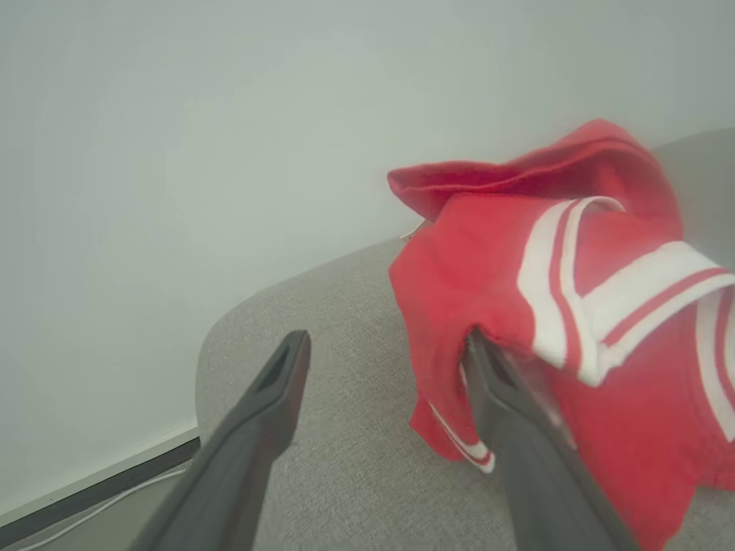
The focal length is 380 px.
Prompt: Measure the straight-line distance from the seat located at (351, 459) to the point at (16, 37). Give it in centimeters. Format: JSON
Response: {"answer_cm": 49.6}

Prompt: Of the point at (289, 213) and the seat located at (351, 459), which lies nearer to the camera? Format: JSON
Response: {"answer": "seat located at (351, 459)"}

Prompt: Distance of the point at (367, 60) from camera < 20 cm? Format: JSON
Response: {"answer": false}

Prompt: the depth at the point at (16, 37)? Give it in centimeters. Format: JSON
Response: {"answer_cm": 37.1}

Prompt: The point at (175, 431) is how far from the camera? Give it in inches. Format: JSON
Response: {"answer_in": 26.4}

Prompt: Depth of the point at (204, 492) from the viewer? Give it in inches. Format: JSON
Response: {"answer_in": 2.4}

